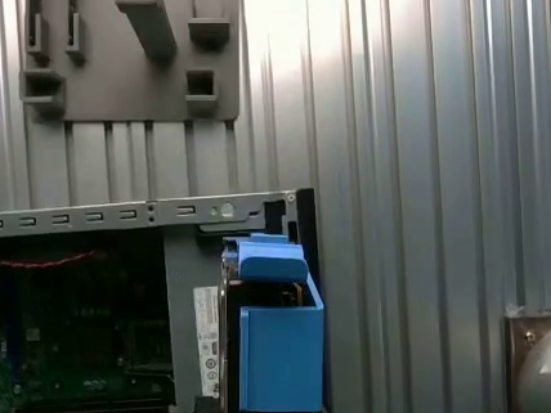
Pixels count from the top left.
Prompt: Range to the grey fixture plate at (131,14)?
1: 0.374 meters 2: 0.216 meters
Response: 1

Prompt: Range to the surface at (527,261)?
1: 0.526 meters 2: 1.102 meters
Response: 1

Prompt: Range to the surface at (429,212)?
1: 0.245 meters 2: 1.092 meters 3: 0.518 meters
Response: 3

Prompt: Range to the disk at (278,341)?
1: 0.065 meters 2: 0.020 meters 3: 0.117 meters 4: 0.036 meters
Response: 3

